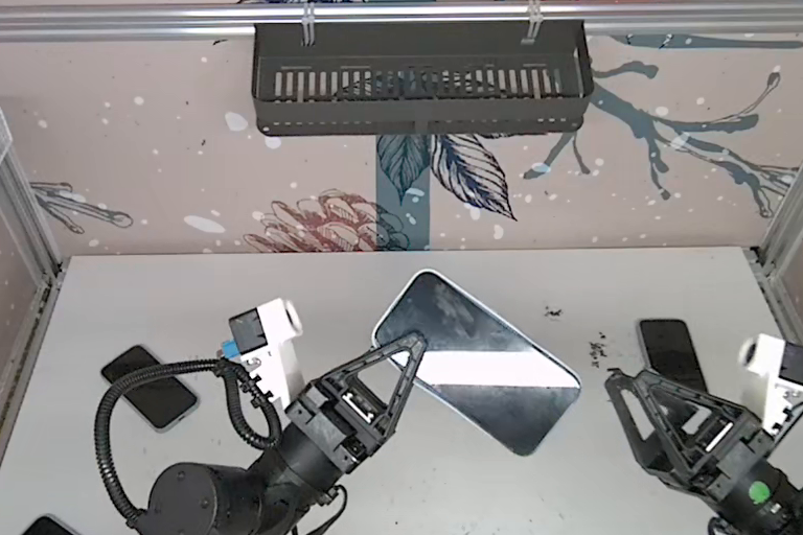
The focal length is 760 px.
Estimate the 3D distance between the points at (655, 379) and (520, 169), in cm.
67.8
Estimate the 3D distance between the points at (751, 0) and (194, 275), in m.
0.892
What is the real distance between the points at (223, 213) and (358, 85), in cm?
31.3
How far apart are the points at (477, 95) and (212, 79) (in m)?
0.373
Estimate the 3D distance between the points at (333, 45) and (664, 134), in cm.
51.7
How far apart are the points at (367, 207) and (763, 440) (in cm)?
78.2
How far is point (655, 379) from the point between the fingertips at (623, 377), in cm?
4.0
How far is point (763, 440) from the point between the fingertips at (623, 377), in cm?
10.9
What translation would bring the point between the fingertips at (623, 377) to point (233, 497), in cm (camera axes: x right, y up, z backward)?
-29.6, -7.5, 9.6
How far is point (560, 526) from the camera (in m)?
0.943
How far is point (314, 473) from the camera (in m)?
0.559
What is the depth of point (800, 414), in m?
0.622
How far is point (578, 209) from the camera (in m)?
1.245
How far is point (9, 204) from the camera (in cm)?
117.5
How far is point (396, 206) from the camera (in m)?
1.228
